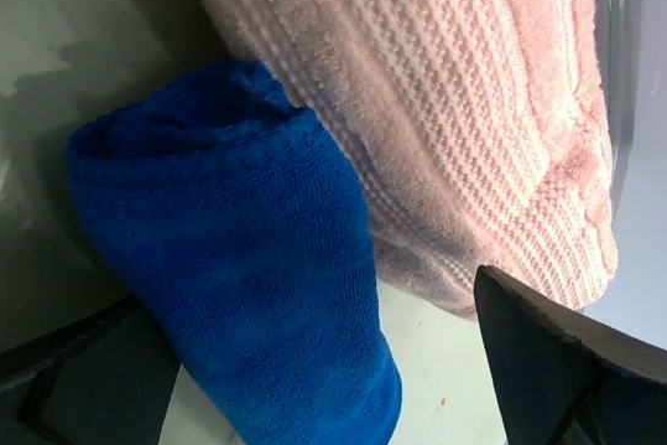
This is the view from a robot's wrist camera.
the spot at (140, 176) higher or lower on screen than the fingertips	Higher.
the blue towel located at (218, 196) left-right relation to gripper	Left.
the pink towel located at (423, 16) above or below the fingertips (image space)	Above.
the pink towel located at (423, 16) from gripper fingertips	8.2 centimeters.
